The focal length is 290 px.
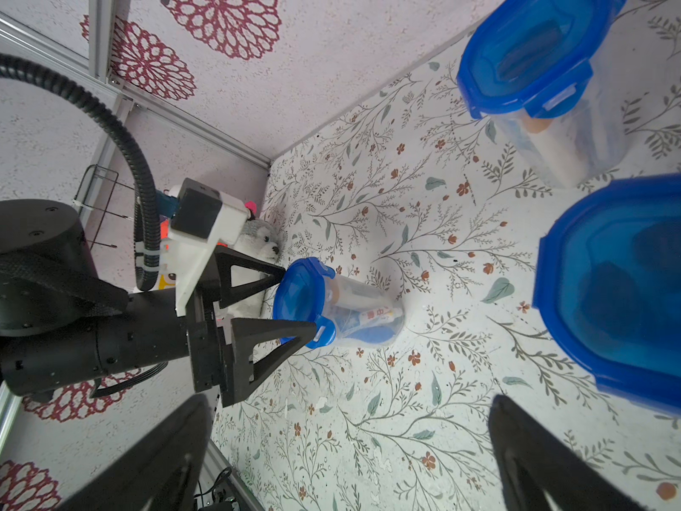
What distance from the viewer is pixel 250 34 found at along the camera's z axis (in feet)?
1.733

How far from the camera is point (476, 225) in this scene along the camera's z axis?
1.067 ft

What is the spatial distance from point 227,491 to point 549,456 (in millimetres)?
694

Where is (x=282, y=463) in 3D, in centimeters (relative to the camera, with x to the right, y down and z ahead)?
(-9.6, 32.3, 48.6)

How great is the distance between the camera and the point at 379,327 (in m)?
0.336

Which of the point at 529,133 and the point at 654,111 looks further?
the point at 654,111

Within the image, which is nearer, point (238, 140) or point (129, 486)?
point (129, 486)

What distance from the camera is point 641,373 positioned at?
10.6cm

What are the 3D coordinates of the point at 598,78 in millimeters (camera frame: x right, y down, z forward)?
(164, -105, 172)

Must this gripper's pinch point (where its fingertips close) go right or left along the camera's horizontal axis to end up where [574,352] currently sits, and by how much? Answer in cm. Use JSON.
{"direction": "right", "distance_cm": 10.0}

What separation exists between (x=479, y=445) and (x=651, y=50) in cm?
36.8

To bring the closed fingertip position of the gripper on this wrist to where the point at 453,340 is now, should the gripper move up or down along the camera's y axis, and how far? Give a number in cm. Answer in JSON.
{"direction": "down", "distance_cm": 3.8}

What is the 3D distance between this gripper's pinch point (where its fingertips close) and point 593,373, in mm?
105

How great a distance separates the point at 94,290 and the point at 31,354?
5.1 cm

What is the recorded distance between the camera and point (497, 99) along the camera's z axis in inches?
7.13

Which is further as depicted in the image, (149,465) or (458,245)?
(458,245)

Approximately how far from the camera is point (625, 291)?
0.122 metres

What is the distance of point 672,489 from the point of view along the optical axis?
0.181 meters

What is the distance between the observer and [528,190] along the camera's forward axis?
290 mm

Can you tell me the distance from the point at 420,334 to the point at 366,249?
6.22 inches

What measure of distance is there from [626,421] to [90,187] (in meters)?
0.925

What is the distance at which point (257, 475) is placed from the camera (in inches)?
20.97

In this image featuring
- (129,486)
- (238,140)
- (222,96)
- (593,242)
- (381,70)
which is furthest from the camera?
(238,140)

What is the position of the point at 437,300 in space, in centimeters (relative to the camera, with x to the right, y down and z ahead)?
(11.7, 5.0, 34.0)

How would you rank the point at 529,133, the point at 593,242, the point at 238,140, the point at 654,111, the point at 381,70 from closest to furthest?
the point at 593,242 < the point at 529,133 < the point at 654,111 < the point at 381,70 < the point at 238,140

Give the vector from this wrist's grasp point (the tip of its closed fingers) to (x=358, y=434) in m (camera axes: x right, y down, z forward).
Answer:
(0.021, 0.172, 0.286)

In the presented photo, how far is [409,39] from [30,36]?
769 millimetres
